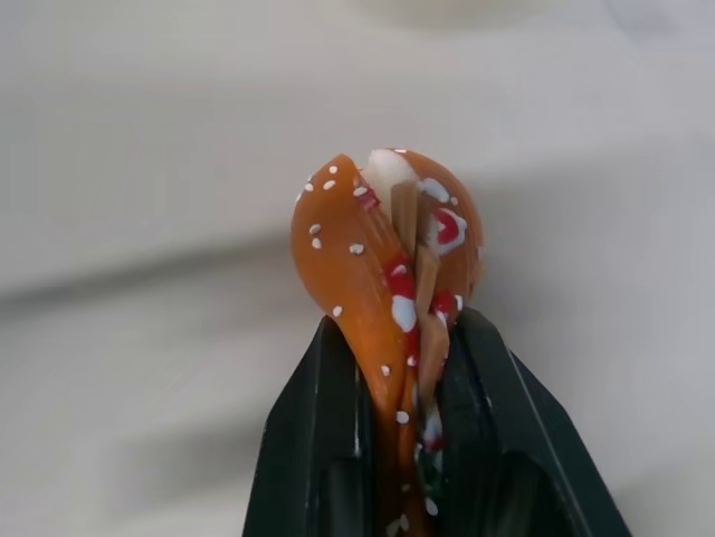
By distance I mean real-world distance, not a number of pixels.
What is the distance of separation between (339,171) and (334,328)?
0.029 metres

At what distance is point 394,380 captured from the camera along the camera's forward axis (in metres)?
0.066

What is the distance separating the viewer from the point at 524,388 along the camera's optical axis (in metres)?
0.064

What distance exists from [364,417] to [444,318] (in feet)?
0.072

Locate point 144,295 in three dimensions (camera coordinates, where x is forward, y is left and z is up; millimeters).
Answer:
(97, 46, -6)

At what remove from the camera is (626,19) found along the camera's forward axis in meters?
0.174

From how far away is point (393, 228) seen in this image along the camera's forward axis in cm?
7.8

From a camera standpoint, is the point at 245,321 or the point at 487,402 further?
the point at 245,321

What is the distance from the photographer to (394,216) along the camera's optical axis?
0.079m

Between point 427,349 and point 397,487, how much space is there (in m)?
0.020

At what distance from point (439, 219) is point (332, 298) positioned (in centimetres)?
2.5

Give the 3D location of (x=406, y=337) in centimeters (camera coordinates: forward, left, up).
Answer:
(6.7, -0.8, -1.0)

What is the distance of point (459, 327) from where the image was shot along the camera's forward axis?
76mm

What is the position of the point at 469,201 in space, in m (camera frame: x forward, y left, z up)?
(0.091, -0.024, 0.014)

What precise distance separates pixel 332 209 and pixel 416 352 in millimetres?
29

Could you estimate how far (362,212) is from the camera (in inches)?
3.01

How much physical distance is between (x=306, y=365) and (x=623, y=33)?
187 mm

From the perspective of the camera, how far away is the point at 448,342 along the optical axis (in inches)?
2.76

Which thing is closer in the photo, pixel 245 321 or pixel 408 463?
pixel 408 463

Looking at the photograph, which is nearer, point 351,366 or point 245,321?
point 351,366

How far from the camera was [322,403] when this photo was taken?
61mm
